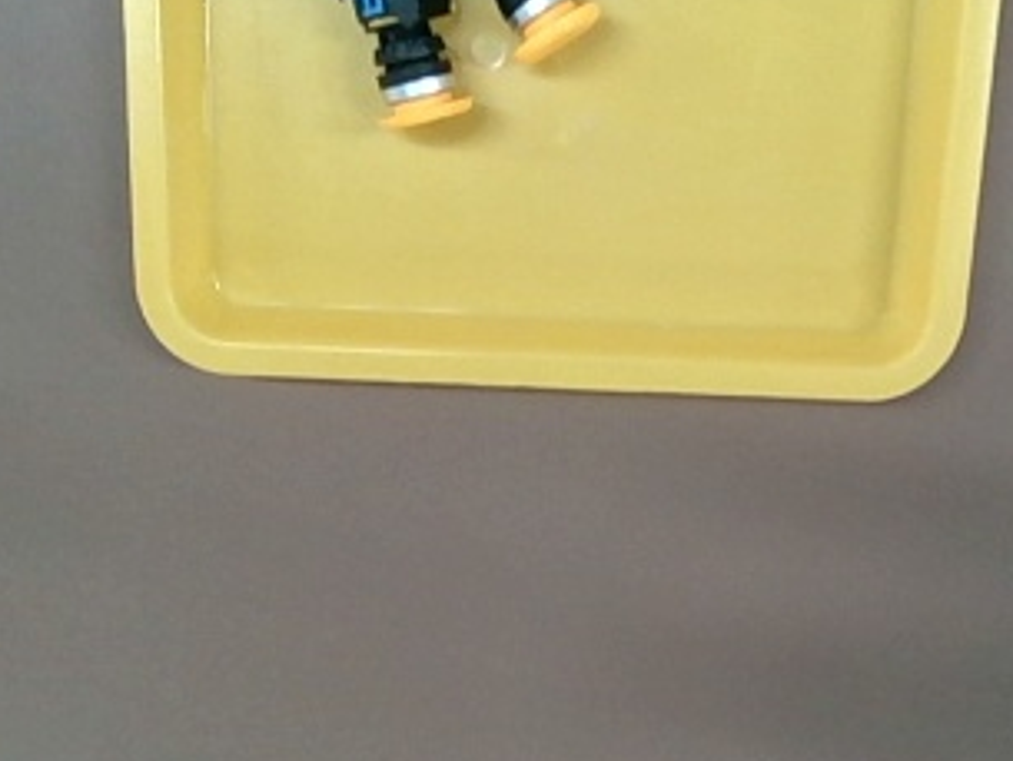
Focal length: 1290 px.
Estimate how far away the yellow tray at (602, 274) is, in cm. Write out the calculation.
Real span ~ 33.6 cm
Edges: (123, 9), (996, 46)
Apparent span = sqrt((996 - 123)**2 + (46 - 9)**2) = 874 px
Depth = focal length * real span / apparent span = 1290 * 33.6 / 874 = 49.6 cm
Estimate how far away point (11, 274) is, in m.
0.54
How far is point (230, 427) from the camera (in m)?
0.56
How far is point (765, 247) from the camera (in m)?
0.54
